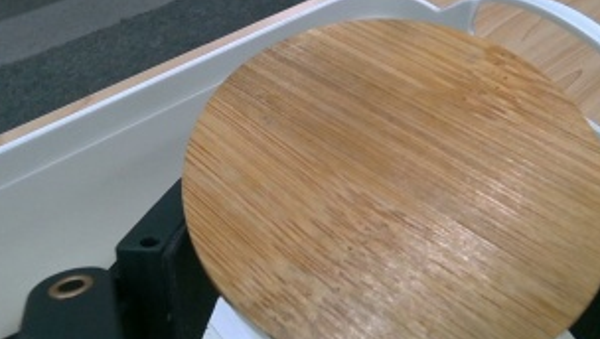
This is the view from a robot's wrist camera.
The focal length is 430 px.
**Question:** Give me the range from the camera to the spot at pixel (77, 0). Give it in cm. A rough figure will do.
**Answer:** The spot at pixel (77, 0) lies at roughly 133 cm from the camera.

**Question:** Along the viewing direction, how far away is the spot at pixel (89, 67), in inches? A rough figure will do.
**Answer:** The estimated depth of the spot at pixel (89, 67) from the camera is 46 in.

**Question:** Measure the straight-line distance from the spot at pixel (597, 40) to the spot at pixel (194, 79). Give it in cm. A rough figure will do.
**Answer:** Straight-line distance, the spot at pixel (597, 40) to the spot at pixel (194, 79): 15 cm.

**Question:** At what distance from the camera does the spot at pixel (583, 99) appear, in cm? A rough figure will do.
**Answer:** From the lens, the spot at pixel (583, 99) is about 28 cm away.

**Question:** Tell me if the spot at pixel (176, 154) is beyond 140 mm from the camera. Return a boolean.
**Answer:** true

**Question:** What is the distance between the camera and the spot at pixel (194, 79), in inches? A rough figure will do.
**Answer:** The estimated depth of the spot at pixel (194, 79) from the camera is 7 in.

